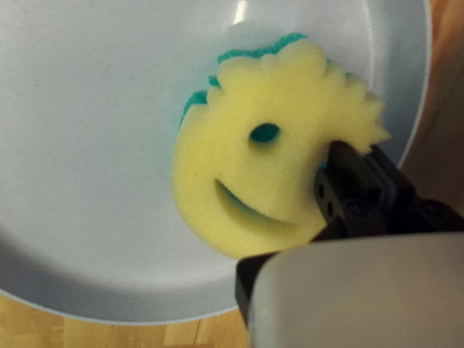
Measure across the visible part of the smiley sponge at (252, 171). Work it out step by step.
Physical size ~ 9.7 cm
Edges: (203, 240), (331, 62)
Apparent size = sqrt((331 - 203)**2 + (240 - 62)**2) = 219 px
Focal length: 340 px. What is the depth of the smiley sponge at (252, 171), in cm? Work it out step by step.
Depth = focal length * physical size / apparent size = 340 * 9.7 / 219 = 15.1 cm
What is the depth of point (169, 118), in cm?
17.5
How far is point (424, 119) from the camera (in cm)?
21.1
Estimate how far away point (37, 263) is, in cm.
19.6
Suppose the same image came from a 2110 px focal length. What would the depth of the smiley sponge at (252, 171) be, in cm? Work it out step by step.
Depth = focal length * physical size / apparent size = 2110 * 9.7 / 219 = 93.5 cm
